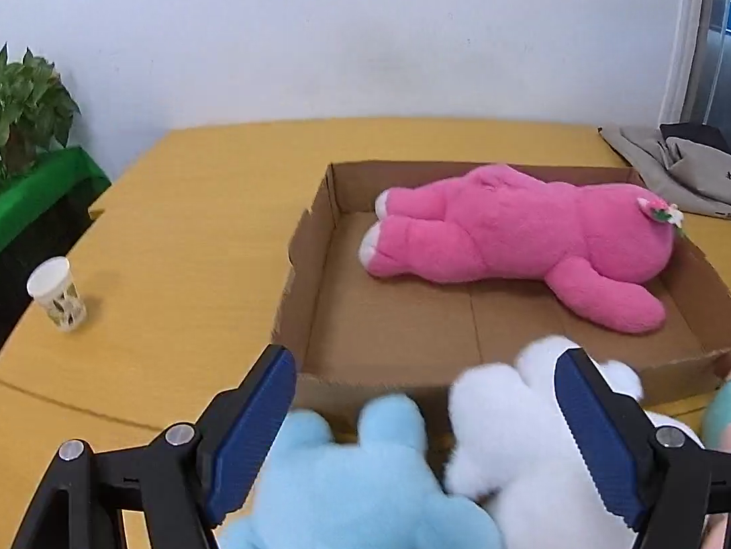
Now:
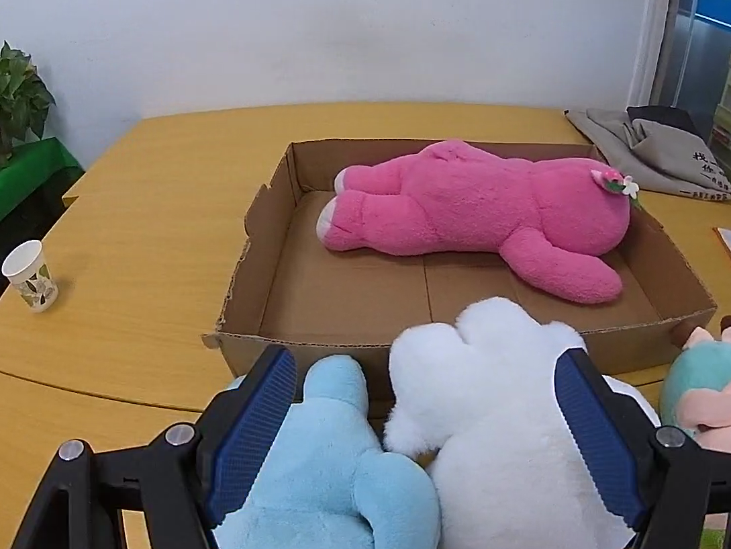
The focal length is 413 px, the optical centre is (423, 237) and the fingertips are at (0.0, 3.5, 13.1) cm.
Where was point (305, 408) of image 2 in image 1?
[366, 453]
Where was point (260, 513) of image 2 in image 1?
out of view
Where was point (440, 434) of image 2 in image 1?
[502, 476]
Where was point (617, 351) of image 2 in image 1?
[665, 384]
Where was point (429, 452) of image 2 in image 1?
[489, 493]
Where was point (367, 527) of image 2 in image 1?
out of view
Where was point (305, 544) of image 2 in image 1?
out of view
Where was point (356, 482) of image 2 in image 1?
[421, 527]
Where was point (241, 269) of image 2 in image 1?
[287, 300]
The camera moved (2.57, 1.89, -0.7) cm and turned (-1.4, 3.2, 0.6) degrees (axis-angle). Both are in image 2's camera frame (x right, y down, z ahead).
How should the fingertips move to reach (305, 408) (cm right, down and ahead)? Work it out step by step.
In image 1: (366, 453)
Lens distortion: too large to triangulate
Depth: about 21.8 cm
Right of the camera: about -6.9 cm
Down from the camera: about 9.9 cm
From the fingertips = (right, down, depth) - fingertips = (-6.9, 9.9, 21.8) - (0.0, 3.5, 13.1) = (-6.9, 6.4, 8.7) cm
Between the fingers? no
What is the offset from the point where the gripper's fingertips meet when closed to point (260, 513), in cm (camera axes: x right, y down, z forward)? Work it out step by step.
In image 1: out of view, so can't triangulate
Depth: about 15.9 cm
Right of the camera: about -8.0 cm
Down from the camera: about 13.7 cm
From the fingertips = (right, down, depth) - fingertips = (-8.0, 13.7, 15.9) - (0.0, 3.5, 13.1) = (-8.0, 10.2, 2.8) cm
Between the fingers? no
